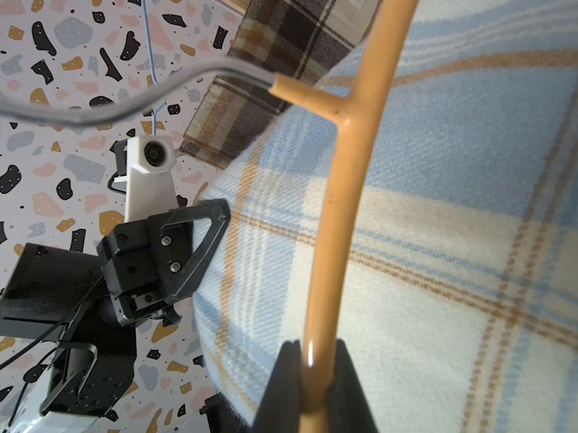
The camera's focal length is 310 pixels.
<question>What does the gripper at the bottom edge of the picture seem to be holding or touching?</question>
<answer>It seems to be gripping an orange tube that has a side branch.</answer>
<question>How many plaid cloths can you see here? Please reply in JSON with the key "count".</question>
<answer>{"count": 2}</answer>
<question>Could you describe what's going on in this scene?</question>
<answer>An orange tube with a side branch, joined to a grey cable or hose, stretches across the view in front of a light blue, cream and tan plaid cloth. A black and white robotic arm with a gripper reaches in from the left, and a brown plaid cloth lies near the top. Underneath is a pale surface with a colourful terrazzo-style speckled pattern.</answer>
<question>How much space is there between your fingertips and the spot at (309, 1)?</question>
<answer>Approximately 43.0 centimetres.</answer>
